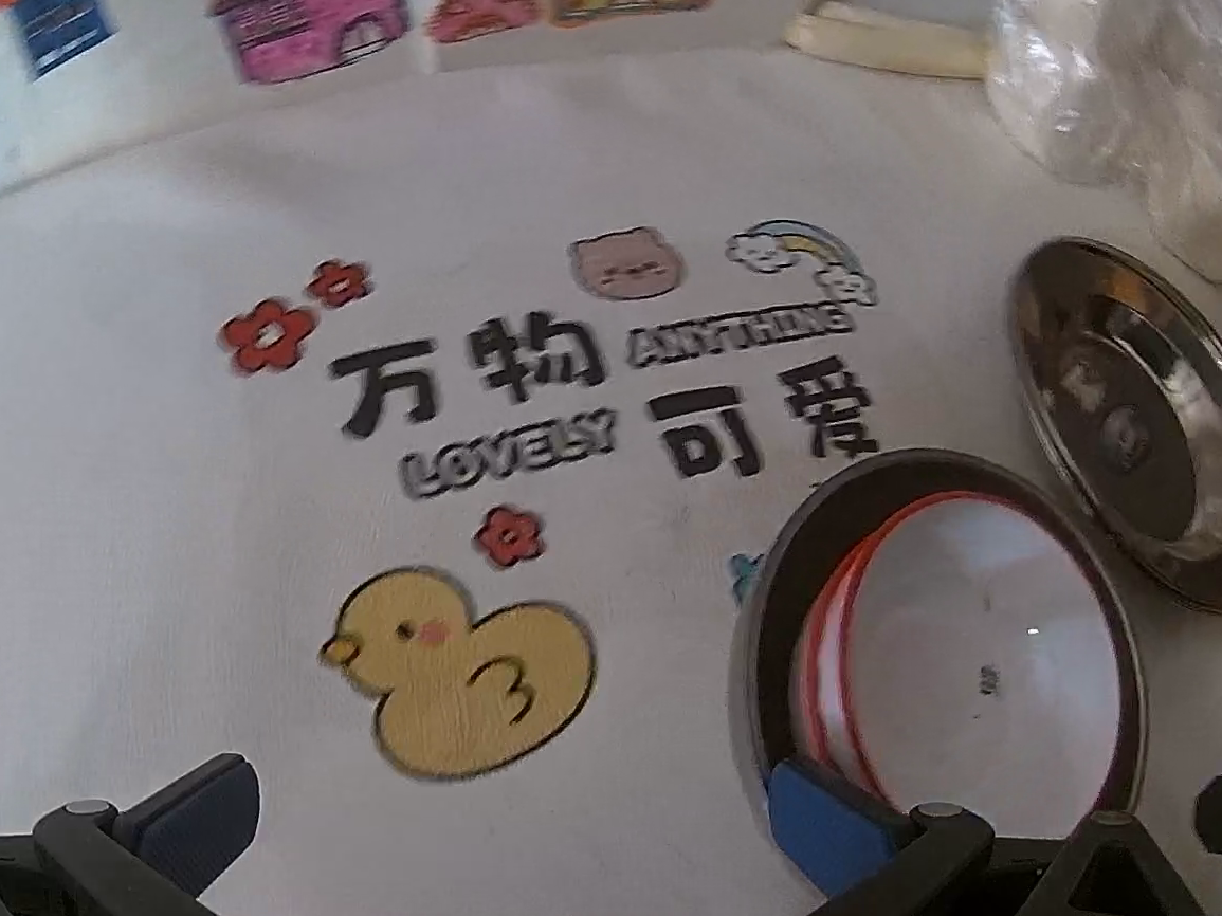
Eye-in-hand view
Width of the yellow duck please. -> Width-wise, the yellow duck comes in at 4.7 centimeters.
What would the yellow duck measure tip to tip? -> Measured along its longest side, the yellow duck is about 7.1 centimeters.
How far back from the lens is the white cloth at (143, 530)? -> The distance from the camera to the white cloth at (143, 530) is 22.3 centimeters.
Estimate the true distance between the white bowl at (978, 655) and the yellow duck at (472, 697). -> In the real scene, the white bowl at (978, 655) and the yellow duck at (472, 697) are separated by 13.7 centimeters, point to point.
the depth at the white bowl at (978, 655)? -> The white bowl at (978, 655) has a depth from the camera of 18.1 centimeters.
